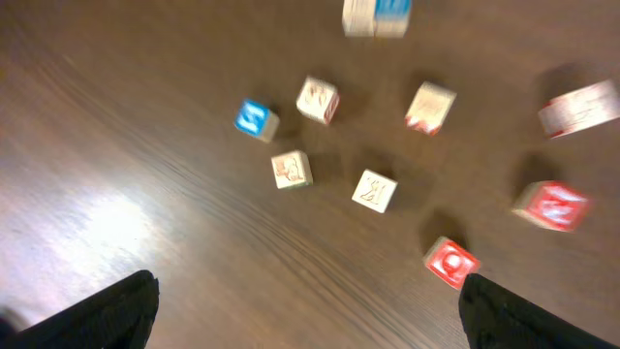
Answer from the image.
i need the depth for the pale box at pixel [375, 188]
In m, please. 0.294 m
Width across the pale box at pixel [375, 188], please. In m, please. 0.032 m
